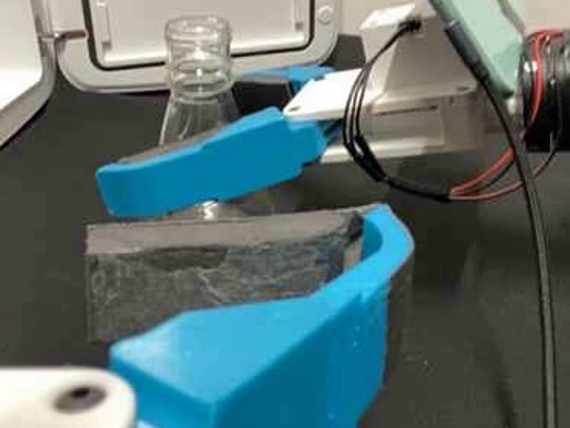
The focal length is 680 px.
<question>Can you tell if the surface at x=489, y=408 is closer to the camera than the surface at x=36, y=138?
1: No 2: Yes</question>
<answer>2</answer>
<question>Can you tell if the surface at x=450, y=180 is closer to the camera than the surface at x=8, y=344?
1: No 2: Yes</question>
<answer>1</answer>
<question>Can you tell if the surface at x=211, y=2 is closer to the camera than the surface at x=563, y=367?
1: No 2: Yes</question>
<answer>1</answer>
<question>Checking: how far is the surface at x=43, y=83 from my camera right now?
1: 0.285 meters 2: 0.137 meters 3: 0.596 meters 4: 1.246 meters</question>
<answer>3</answer>
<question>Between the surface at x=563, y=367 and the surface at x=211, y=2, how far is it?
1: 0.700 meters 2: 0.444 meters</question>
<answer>2</answer>
